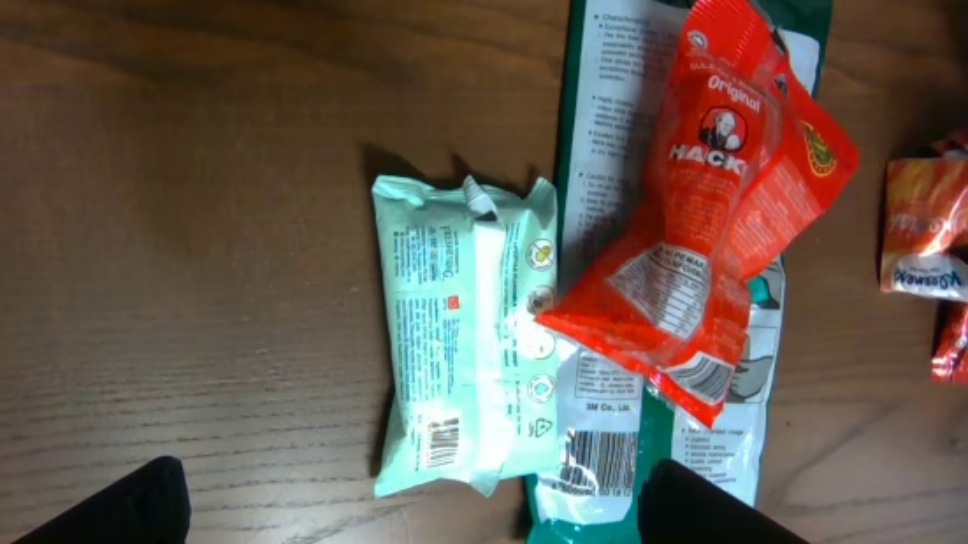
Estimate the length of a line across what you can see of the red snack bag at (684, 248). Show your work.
Actual size ≈ 14.6 cm
Edges: (620, 364), (788, 62)
Size in pixels = sqrt((788 - 620)^2 + (364 - 62)^2) = 346 px
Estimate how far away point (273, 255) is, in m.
0.23
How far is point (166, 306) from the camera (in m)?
0.22
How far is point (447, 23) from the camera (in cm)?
23.7
